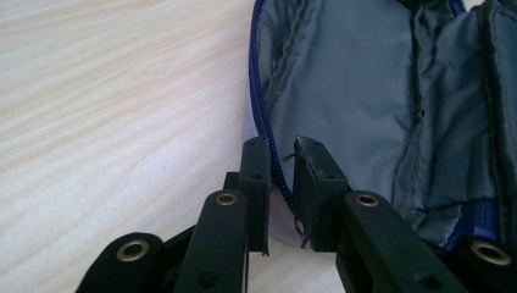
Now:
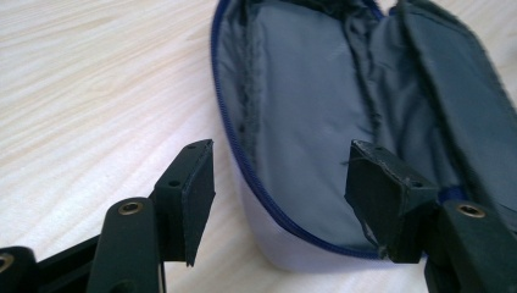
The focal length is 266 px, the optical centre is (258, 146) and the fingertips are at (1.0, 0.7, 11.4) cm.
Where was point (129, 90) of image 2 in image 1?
[187, 76]
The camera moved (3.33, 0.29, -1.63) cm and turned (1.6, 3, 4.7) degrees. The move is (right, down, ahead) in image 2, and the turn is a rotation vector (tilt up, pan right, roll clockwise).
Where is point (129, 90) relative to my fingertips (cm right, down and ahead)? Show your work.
In image 1: (187, 76)
Lens distortion: small
Without the rotation = (187, 76) rotated by (-1.6, -3, -4.7) degrees = (167, 89)
Disparity in x = 167 − 129 = 38 px
Pixels from centre = 167 − 258 = -91 px
Depth = (focal length × move right − pixels from centre × move ahead) ÷ disparity = (266 × 3.33 − (-91) × (-1.63)) ÷ 38 = (885.78 − 148.33) ÷ 38 = 737.45 ÷ 38 = 19.4 cm
Right of the camera = (x − centre x) × depth ÷ focal length = (129 − 258) × 19.4 ÷ 266 = -9.4 cm
Down from the camera = (y − centre y) × depth ÷ focal length = (90 − 146) × 19.4 ÷ 266 = -4.1 cm
From the fingertips = (right, down, depth) − fingertips = (-9.4, -4.1, 19.4) − (1.0, 0.7, 11.4) = (-10.4, -4.8, 8.0) cm
Between the fingers? no
